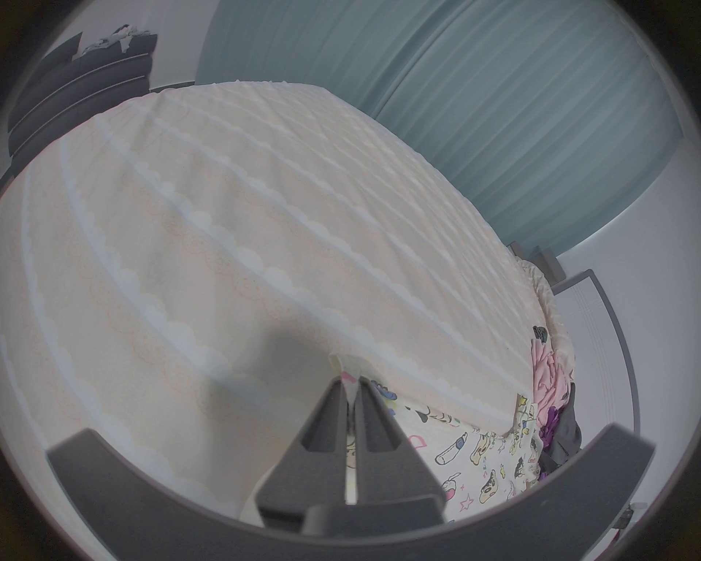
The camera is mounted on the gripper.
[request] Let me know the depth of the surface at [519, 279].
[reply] 69.3 centimetres
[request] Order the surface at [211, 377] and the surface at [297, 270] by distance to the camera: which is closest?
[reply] The surface at [211, 377]
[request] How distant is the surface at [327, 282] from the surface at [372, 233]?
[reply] 10.4 centimetres
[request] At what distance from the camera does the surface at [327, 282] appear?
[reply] 16.9 centimetres
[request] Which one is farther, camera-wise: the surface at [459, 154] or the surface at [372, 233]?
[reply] The surface at [459, 154]
